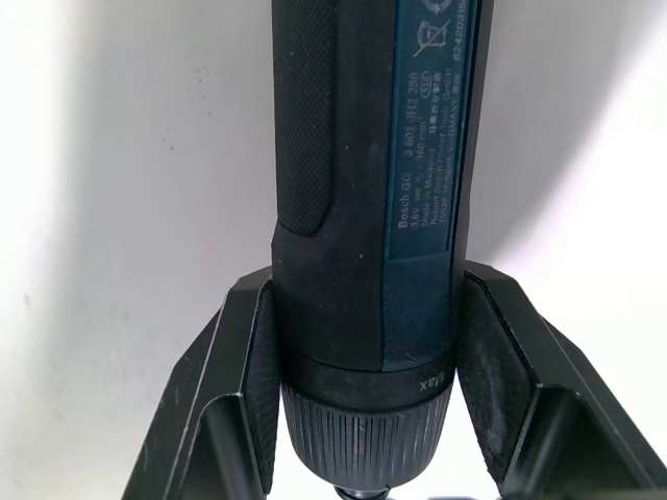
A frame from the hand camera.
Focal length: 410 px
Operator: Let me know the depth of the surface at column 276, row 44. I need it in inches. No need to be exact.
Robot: The surface at column 276, row 44 sits about 3 inches away.
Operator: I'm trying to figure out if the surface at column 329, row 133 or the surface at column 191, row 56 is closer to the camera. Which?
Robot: The surface at column 329, row 133.
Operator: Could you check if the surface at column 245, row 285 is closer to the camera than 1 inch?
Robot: no
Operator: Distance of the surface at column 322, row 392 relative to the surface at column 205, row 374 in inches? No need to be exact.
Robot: Straight line: 1 inch.
